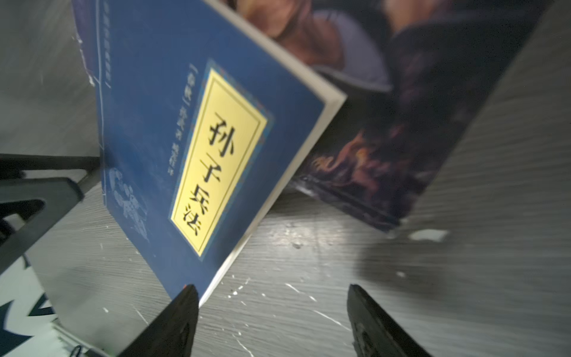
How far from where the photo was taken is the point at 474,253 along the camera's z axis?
0.251 ft

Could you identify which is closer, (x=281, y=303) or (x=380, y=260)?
(x=380, y=260)

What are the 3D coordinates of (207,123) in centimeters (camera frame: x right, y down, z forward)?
(-2.8, -2.3, 8.5)

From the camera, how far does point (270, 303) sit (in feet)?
0.456

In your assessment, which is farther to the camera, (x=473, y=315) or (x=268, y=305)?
(x=268, y=305)

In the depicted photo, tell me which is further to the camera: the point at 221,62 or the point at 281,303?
the point at 281,303

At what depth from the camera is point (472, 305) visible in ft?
0.266

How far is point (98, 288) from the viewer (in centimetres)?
28.8

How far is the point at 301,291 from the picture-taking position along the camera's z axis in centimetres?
12.4

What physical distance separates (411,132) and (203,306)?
19.6 centimetres

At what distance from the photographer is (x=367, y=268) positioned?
9.8 centimetres

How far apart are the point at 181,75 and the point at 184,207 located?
0.065 m

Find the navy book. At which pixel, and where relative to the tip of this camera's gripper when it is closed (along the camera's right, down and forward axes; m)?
(145, 102), offset (-0.065, -0.089, 0.010)

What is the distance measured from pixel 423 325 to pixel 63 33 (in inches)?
11.92

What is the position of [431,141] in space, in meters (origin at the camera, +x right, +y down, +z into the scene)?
(0.049, -0.011, 0.062)

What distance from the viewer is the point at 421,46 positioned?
57 mm

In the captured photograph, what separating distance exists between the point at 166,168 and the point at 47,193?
0.246ft

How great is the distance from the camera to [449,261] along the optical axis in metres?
0.081
